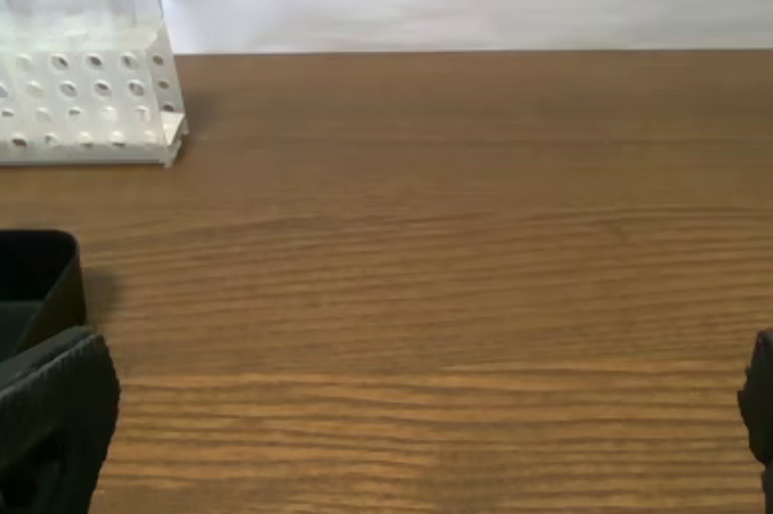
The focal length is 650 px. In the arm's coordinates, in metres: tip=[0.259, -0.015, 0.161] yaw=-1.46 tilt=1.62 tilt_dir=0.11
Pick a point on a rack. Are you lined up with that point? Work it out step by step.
Rack: pixel (20, 94)
Spot straight below the gripper: below the picture
Error right in the picture ≈ -0.290 m
Error up in the picture ≈ 0.300 m
Picture right, in the arm's axes = (cos(yaw), sin(yaw)) = (cos(-1.46), sin(-1.46)) = (0.111, -0.994)
Picture up, in the arm's axes = (-sin(yaw), cos(yaw)) = (0.994, 0.111)
Move = error right * picture right + error up * picture up = -0.290 * (0.111, -0.994) + 0.300 * (0.994, 0.111) = (0.266, 0.322) m
New position = tip + move = (0.259, -0.015) + (0.266, 0.322) = (0.525, 0.307) m
Length of the move = sqrt(0.266^2 + 0.322^2) = 0.418 m
Lined up (within 0.02 m)? 0.418 >= 0.02, so no
